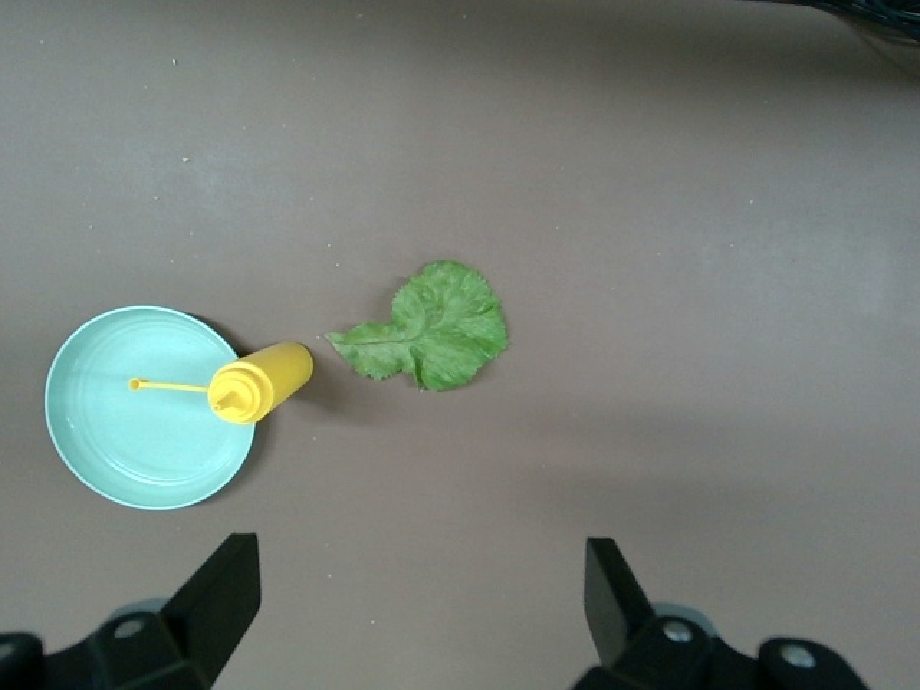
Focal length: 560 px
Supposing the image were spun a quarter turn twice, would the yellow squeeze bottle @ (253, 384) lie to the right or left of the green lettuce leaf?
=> Right
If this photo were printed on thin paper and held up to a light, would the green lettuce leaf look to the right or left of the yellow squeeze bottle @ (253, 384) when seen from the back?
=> Left
